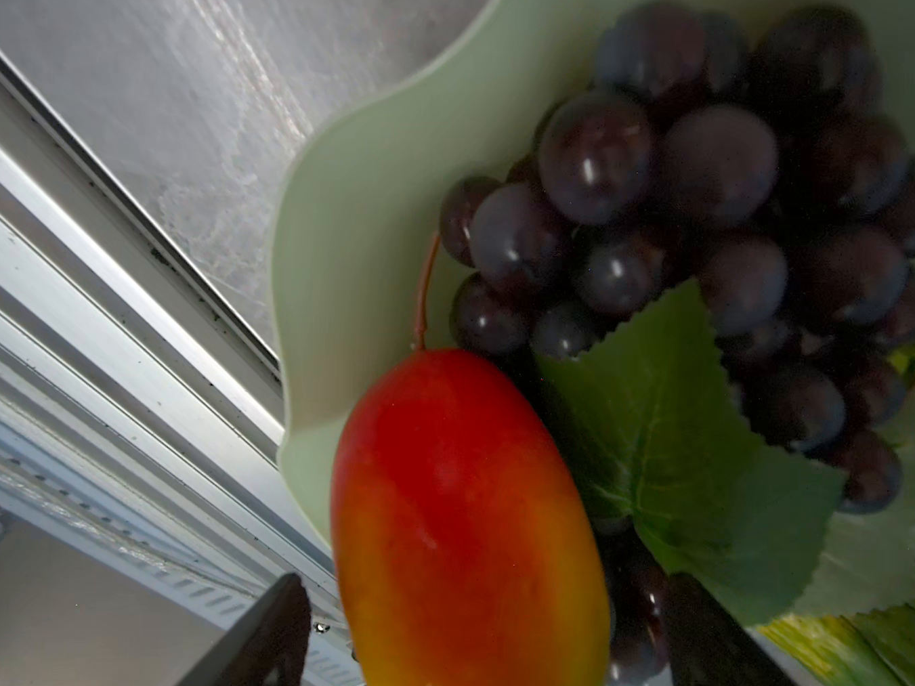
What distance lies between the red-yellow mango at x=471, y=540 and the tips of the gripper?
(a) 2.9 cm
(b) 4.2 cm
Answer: a
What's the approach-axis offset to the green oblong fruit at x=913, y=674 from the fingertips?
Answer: 1.6 cm
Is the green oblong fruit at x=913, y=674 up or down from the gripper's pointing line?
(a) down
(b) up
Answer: a
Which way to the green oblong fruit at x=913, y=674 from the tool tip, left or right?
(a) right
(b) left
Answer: a
